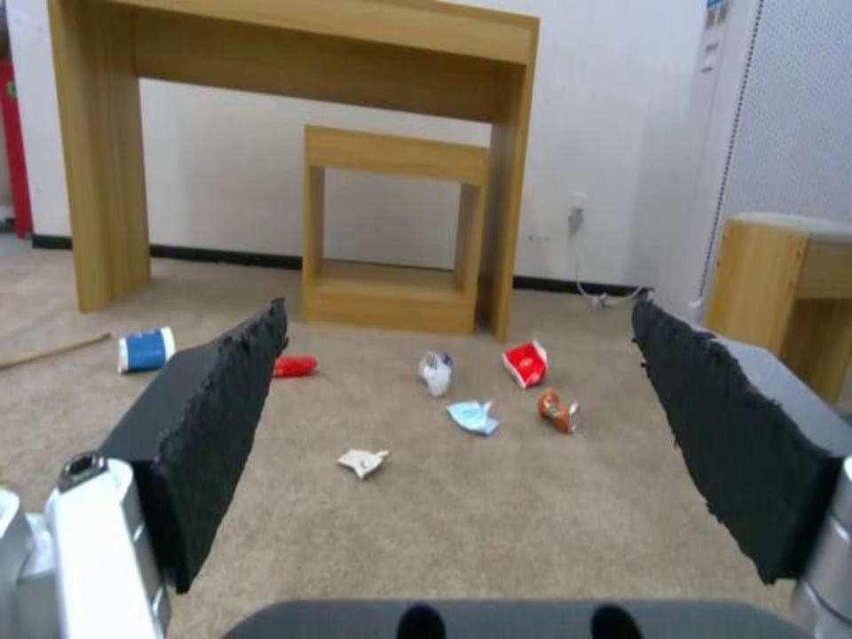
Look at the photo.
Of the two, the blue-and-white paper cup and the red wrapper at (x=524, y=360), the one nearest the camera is the blue-and-white paper cup.
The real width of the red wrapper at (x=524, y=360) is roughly 11.2 cm.
